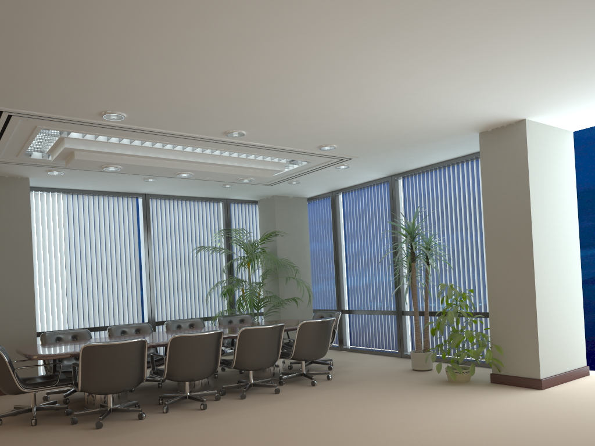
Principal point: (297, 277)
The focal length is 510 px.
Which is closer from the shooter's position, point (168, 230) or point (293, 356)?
point (293, 356)

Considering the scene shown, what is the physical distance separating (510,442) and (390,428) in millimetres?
999

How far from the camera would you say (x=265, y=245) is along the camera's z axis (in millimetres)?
10171

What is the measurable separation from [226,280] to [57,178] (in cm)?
313

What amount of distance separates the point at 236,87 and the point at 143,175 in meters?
3.56

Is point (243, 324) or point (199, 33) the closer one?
point (199, 33)

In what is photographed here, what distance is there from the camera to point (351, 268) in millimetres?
9649

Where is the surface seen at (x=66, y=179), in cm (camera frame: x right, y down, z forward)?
(-341, -145, 756)

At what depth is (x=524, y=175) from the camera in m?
5.79

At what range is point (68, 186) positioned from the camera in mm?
8095

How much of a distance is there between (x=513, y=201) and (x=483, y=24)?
2.81 m

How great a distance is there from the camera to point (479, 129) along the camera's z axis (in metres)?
6.09

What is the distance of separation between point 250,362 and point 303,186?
160 inches

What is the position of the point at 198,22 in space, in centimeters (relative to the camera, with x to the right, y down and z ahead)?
(-64, -164, 330)

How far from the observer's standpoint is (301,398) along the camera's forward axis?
590cm

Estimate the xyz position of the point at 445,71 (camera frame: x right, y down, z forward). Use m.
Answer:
(1.24, -1.73, 4.29)

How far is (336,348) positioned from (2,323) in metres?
5.60

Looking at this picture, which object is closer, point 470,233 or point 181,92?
point 181,92

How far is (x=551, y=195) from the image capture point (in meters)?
6.02

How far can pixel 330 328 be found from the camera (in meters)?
6.79

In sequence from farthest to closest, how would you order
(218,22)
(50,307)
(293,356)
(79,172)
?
(50,307) → (79,172) → (293,356) → (218,22)

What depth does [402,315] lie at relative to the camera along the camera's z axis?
27.8 ft

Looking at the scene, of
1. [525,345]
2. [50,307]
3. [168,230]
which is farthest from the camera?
[168,230]
